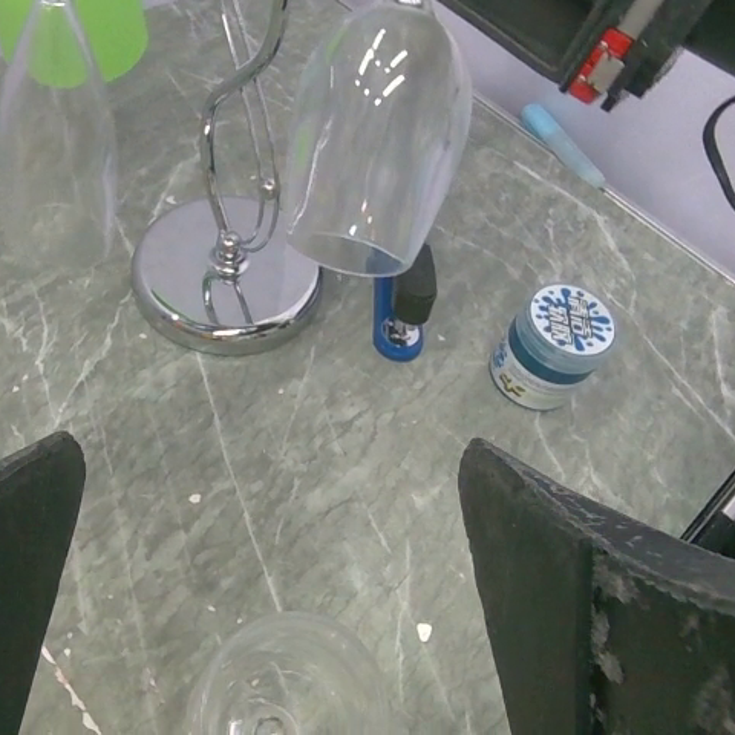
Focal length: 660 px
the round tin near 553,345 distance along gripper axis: 204 millimeters
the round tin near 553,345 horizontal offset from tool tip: 170 millimeters right
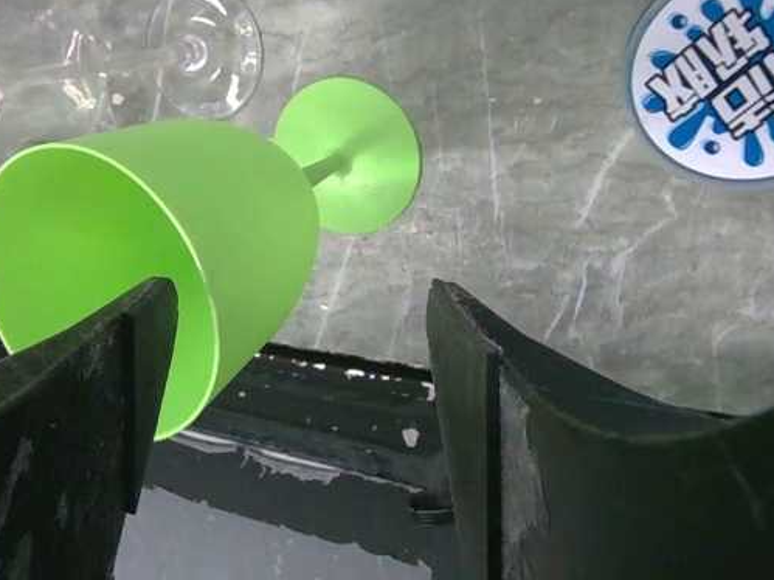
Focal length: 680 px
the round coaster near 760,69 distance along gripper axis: 61 millimeters
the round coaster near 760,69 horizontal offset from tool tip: 121 millimeters right
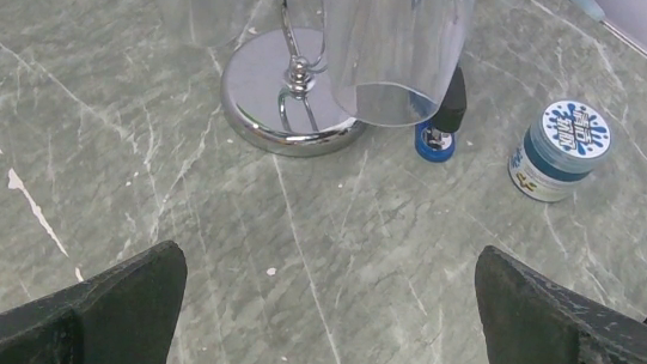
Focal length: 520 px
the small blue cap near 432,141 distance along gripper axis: 254 millimeters
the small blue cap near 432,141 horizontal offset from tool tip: 78 millimeters right
